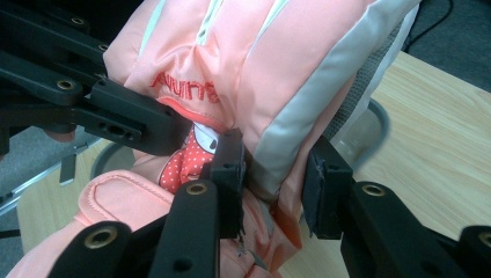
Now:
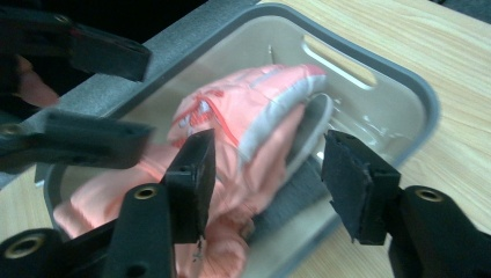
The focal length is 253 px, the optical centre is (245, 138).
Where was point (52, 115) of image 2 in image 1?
moved
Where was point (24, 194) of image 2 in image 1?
[50, 191]
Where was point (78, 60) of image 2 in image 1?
moved
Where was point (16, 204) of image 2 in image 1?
[42, 201]
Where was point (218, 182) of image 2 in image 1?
hidden
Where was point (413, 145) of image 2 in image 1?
[372, 148]
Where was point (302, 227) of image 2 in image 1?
hidden
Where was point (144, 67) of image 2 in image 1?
moved
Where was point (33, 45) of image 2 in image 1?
moved
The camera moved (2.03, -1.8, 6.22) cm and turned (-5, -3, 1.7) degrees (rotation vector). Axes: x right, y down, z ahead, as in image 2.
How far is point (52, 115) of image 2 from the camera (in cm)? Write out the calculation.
Match in image 1: it moved, so can't triangulate
Estimated depth ≈ 9.4 cm
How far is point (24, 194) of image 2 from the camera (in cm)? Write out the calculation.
Match in image 1: (50, 191)
Lens distortion: small
Without the rotation = (50, 191) rotated by (5, 3, -1.7) degrees = (74, 172)
Shift in x = 74 − 24 = 50 px
Pixels from centre = 74 − 245 = -171 px
Depth = (focal length × move right − pixels from centre × move ahead) ÷ shift = (253 × 2.03 − (-171) × 6.22) ÷ 50 = (513.59 − (-1063.62)) ÷ 50 = 1577.21 ÷ 50 = 31.5 cm
